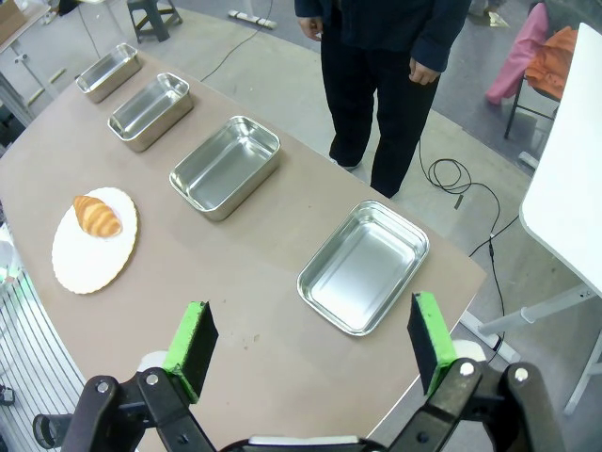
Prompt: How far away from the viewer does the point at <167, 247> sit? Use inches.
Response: 22.3 in or so.

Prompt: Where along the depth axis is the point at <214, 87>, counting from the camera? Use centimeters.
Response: Looks like 198.0 cm.

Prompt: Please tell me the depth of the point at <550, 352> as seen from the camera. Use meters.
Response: The point at <550, 352> sits about 1.172 m away.

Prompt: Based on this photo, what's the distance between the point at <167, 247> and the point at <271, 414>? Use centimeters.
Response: They're about 32.9 cm apart.

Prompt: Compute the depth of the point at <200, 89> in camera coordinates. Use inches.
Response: 28.4 in, roughly.

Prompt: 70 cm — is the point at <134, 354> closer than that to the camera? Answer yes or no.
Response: Yes.

